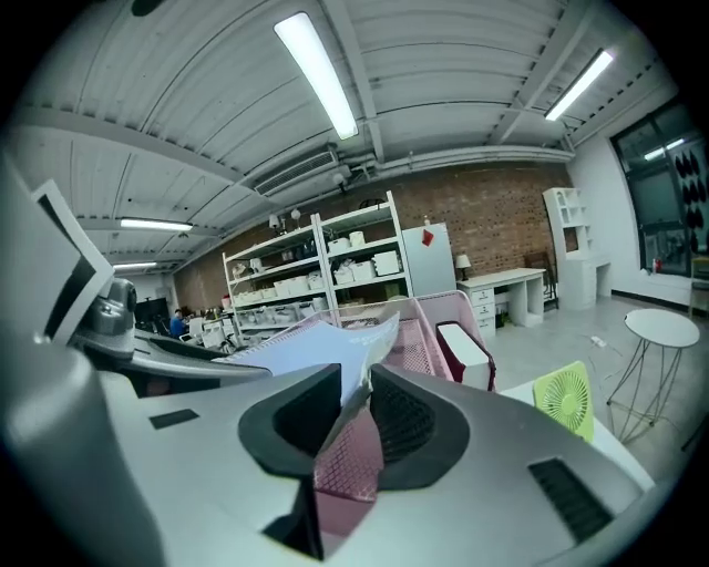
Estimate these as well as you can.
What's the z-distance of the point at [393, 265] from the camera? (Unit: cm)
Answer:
191.6 cm
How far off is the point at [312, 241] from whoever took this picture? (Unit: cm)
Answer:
223.4 cm
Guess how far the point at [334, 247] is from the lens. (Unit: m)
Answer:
2.127 m
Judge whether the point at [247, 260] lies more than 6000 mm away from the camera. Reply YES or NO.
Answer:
NO
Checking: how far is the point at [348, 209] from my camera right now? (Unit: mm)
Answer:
2638 mm
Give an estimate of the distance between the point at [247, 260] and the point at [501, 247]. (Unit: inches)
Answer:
174.1 in
